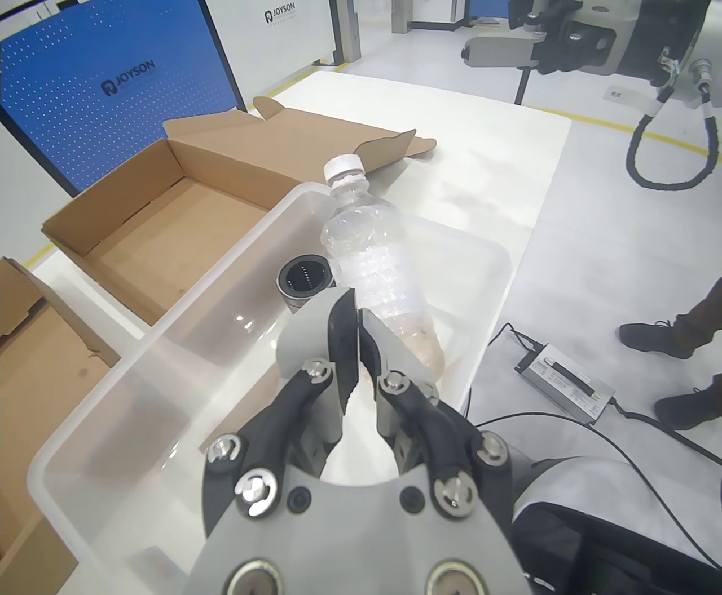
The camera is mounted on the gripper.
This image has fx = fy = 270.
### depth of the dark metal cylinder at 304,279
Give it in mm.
It's roughly 246 millimeters from the lens.

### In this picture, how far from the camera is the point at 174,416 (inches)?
Maybe 8.7 inches.

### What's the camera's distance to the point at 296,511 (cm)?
Maybe 5.8 centimeters.

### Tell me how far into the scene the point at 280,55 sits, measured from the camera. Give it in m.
Roughly 2.267 meters.

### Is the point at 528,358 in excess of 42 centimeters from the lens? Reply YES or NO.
YES

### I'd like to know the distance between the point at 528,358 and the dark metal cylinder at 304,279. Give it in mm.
968 millimeters

